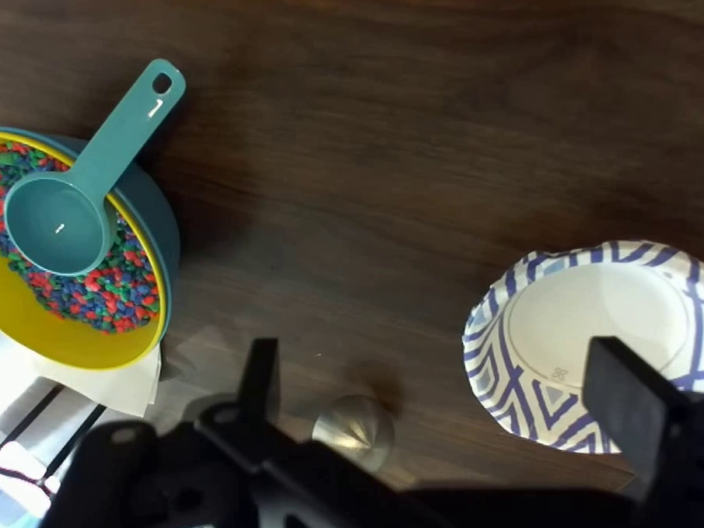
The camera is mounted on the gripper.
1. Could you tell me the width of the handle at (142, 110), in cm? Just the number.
2.3
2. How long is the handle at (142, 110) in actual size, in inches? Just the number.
3.3
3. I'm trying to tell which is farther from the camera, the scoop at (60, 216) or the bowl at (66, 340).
bowl
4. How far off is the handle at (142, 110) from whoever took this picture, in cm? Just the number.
29.8
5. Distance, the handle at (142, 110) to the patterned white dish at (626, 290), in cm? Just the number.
28.5
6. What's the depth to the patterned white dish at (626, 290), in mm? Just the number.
326
